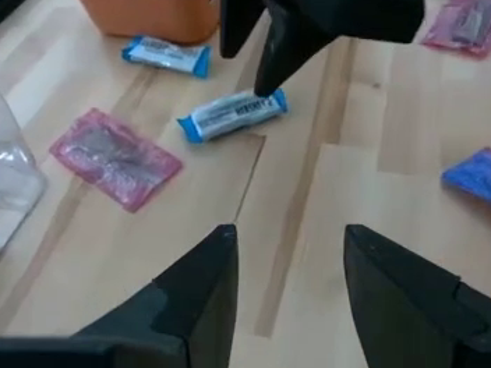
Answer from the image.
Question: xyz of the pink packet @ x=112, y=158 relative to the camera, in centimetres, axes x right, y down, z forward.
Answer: -11.1, -0.5, 36.3

